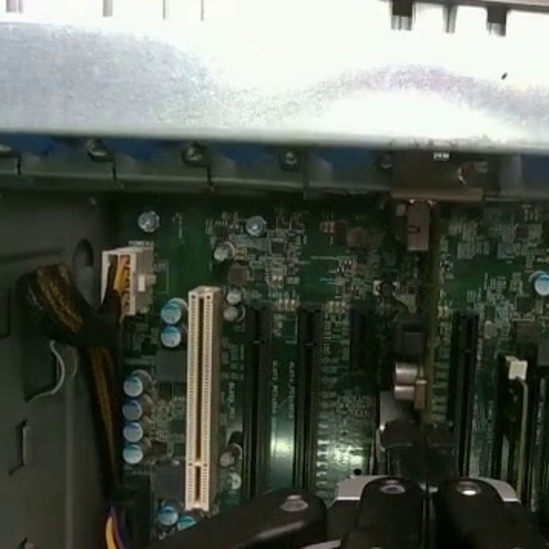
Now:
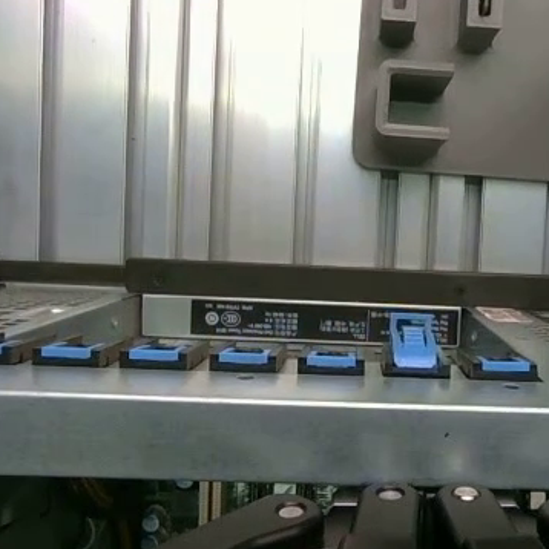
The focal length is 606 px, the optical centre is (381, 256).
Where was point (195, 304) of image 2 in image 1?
hidden
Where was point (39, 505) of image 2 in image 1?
out of view
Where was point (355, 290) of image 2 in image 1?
hidden
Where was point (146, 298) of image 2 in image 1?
hidden
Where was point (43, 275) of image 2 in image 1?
hidden
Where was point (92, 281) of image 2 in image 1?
hidden
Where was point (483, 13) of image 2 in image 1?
out of view
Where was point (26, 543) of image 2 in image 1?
out of view
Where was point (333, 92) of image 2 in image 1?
out of view
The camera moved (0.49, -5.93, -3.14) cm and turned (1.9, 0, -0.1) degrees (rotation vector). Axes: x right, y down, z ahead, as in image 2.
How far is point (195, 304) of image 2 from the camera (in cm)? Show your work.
Match in image 1: hidden, so can't triangulate
Depth by eye ≈ 27.2 cm
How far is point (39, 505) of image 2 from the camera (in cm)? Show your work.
Match in image 1: out of view, so can't triangulate
Depth by eye ≈ 20.1 cm
